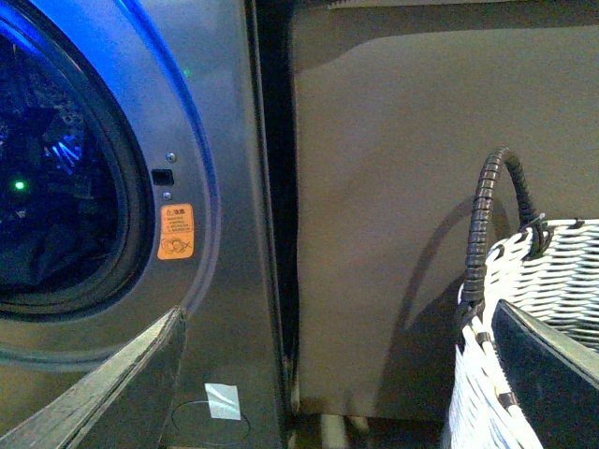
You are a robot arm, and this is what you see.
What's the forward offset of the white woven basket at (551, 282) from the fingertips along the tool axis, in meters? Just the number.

0.199

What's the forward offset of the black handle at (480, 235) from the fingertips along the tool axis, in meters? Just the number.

0.105

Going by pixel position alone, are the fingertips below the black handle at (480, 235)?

yes

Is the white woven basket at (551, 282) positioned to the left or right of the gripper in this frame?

right

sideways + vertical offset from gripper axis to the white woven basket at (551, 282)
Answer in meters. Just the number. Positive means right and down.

[0.227, 0.146]

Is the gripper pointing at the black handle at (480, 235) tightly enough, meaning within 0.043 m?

no

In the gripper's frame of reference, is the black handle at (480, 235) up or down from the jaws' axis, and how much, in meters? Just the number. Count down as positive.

0.039

